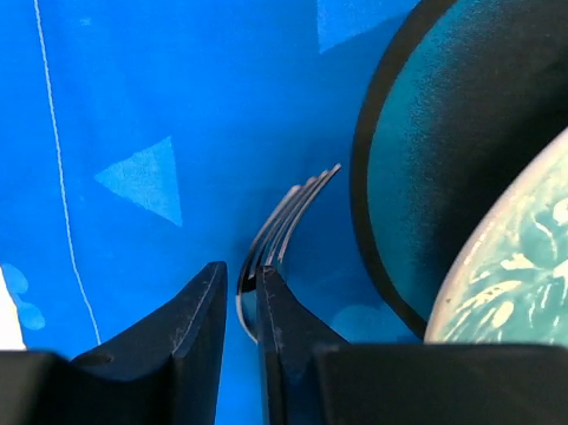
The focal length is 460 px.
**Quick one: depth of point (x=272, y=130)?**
14.3 cm

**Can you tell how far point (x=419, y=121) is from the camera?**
13.3 cm

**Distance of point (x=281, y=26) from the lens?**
13.1 cm

